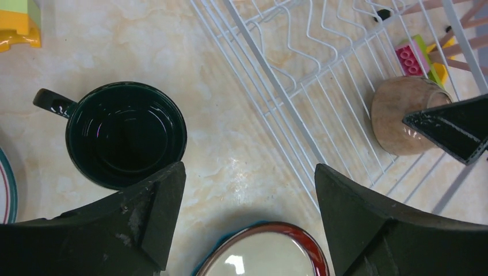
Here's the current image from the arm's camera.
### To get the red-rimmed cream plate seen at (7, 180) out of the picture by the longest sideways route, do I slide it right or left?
right

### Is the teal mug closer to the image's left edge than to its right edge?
yes

